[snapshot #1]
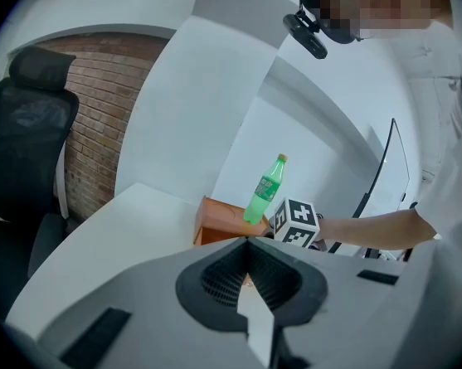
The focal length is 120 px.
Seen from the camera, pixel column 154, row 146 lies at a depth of 0.415 m.
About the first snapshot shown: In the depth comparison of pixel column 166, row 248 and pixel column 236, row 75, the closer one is pixel column 166, row 248.
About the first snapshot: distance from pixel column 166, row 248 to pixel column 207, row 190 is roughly 0.263 m
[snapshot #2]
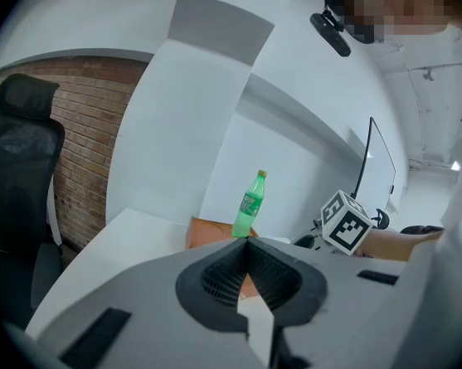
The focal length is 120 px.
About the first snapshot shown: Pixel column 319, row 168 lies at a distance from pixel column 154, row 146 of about 0.936 m.
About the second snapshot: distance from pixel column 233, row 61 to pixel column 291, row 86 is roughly 0.313 m
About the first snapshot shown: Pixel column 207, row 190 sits 0.488 m from the camera.
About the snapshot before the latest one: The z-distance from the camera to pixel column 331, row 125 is 0.627 m.
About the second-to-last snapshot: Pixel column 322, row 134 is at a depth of 0.644 m.
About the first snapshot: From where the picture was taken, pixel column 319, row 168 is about 0.724 m away.
